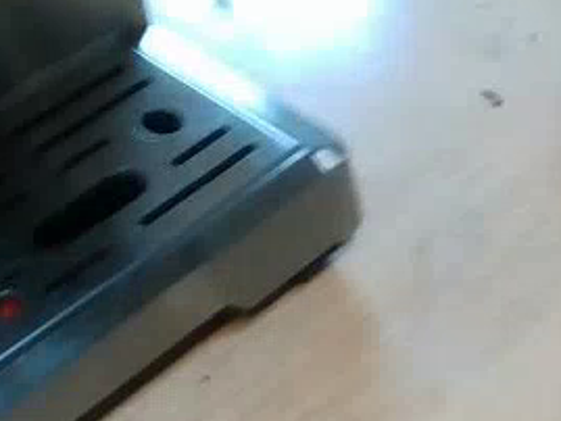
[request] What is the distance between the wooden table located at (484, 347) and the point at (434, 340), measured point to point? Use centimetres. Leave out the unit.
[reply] 2.0
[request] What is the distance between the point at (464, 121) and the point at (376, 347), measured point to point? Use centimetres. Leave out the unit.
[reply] 15.4
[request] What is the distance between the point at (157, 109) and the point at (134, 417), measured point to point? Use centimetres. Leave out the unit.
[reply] 13.3
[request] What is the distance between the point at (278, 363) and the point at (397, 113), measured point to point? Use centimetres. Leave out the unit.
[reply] 17.1
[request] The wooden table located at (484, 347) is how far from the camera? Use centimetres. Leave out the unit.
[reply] 52.0
